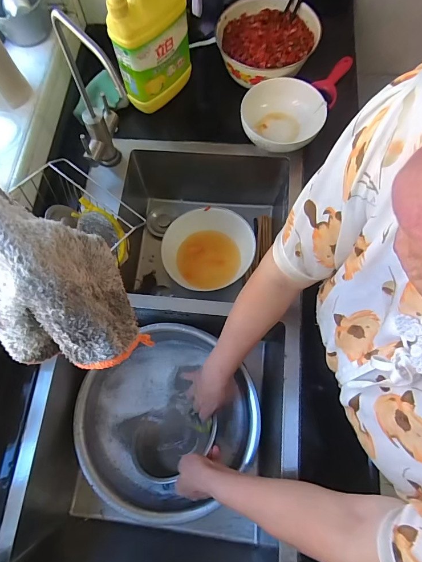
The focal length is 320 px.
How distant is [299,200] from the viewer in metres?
0.378

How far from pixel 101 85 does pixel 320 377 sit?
0.703 metres

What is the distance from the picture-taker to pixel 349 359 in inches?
14.73

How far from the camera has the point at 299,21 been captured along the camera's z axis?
26.31 inches

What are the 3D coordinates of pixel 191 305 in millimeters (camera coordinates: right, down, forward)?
(-35, 43, 560)

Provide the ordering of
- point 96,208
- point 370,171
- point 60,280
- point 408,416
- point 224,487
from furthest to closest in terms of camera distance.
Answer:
point 96,208 → point 224,487 → point 408,416 → point 370,171 → point 60,280

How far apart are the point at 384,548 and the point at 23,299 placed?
367 millimetres

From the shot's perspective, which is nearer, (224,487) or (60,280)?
(60,280)

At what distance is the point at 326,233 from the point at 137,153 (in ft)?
1.575

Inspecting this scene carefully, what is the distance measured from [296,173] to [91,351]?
57.8cm

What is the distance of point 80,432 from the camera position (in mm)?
596

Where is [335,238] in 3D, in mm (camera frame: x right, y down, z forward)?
(124, -43, 335)

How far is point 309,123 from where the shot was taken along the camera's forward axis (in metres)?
0.627

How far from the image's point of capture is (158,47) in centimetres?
56.4

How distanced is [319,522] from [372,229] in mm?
309

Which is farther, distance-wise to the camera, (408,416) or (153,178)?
(153,178)

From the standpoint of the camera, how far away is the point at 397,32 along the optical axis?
2.827ft

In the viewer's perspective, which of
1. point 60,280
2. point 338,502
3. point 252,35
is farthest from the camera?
point 252,35

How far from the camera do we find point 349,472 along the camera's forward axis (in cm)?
50.2

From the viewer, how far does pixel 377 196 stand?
10.51 inches

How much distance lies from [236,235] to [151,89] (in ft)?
1.117

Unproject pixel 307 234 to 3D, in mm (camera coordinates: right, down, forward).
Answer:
(105, -51, 363)

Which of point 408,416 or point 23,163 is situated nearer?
point 408,416
